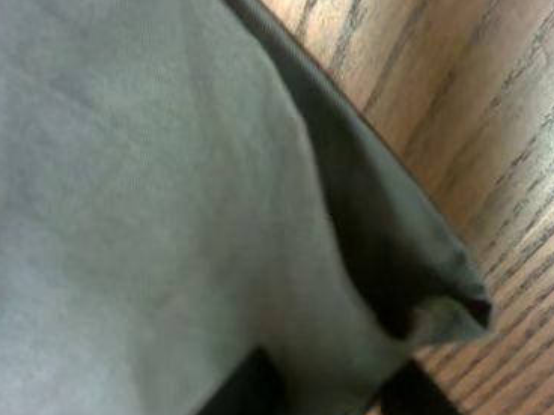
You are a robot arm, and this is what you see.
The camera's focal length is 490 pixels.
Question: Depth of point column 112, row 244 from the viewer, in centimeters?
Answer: Estimated at 10.0 centimeters.

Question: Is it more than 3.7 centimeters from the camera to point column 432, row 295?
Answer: Yes

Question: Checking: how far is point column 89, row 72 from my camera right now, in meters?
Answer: Maybe 0.083 meters.

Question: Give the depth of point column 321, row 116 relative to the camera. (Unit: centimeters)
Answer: Roughly 7.8 centimeters.

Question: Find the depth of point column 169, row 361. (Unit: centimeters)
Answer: Somewhere near 11.3 centimeters.

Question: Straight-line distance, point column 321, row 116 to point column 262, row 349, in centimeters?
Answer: Somewhere around 4.4 centimeters.

